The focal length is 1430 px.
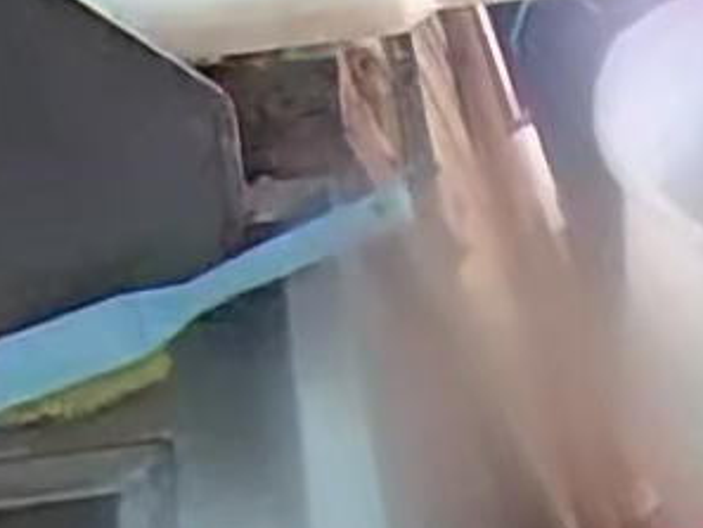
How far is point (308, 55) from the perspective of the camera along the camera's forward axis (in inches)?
26.68

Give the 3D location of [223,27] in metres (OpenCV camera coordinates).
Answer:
(-0.056, -0.104, 0.635)

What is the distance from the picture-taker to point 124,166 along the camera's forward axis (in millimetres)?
687

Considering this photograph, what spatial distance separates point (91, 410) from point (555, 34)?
0.522 m

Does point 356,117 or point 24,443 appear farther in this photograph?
point 356,117

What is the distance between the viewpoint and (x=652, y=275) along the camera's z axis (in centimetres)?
132.4

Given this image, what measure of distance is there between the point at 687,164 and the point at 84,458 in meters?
0.773

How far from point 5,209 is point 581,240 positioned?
645 mm

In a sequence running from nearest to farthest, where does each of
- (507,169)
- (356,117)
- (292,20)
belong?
(292,20), (356,117), (507,169)

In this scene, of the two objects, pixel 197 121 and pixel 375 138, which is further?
pixel 375 138

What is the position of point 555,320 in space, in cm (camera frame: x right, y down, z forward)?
(18.5, 5.2, 129.3)

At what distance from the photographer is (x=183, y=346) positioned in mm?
693

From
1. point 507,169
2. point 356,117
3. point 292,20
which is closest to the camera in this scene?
point 292,20

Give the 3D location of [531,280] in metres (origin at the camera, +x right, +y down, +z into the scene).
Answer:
(0.158, 0.014, 1.248)

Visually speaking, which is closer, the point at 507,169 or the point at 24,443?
the point at 24,443

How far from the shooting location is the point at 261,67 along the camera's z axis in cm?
69.4

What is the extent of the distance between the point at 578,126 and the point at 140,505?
1.982 ft

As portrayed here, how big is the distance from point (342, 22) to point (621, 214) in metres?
0.665

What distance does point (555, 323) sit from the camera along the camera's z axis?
1.293 m

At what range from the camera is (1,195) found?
695 millimetres

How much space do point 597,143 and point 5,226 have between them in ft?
2.009

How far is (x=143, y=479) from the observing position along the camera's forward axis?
0.677 meters

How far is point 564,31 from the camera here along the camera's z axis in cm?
107.2
